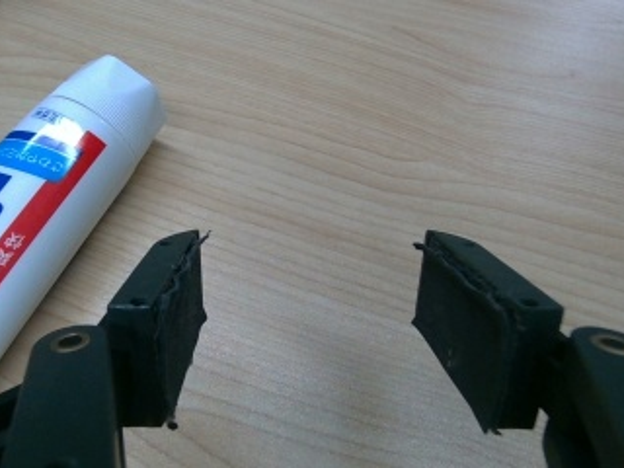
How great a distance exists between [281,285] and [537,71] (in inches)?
7.18

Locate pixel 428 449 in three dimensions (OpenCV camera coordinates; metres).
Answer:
(0.034, 0.063, 0.127)

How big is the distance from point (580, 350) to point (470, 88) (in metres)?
0.18

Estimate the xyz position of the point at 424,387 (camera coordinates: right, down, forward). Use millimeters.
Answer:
(35, 48, 137)

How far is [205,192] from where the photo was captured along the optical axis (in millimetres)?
169

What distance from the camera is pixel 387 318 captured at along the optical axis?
14.8cm

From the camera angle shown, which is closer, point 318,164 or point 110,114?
point 110,114

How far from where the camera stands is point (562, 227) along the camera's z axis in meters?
0.18

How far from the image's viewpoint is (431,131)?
19.9 centimetres

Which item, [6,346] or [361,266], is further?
[361,266]

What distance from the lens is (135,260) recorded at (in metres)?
0.15

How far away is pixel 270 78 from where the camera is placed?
0.21 meters

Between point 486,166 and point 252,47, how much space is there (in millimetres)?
131

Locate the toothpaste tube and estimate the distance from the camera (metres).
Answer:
[8, 244], 0.117 metres

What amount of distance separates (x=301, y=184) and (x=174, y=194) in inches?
2.04

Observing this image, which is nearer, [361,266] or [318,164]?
[361,266]

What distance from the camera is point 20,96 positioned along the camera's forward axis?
0.19 m

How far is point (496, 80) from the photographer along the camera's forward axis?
0.22 meters
